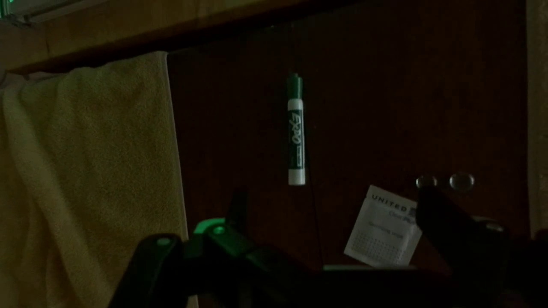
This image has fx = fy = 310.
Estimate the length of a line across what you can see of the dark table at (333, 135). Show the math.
Actual size ~ 38.0 cm
Endpoints: (179, 155), (526, 112)
Size in the image = sqrt((526 - 179)**2 + (155 - 112)**2) = 350 px
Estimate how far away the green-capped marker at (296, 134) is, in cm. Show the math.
Actual size ~ 12.5 cm
Endpoints: (295, 73), (297, 185)
Size in the image = sqrt((297 - 295)**2 + (185 - 73)**2) = 112 px
Distance from the camera = focal length * actual size / size in the image = 310 * 12.5 / 112 = 34.6 cm
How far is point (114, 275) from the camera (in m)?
0.432
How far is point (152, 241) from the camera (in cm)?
10.5
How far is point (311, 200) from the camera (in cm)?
35.7
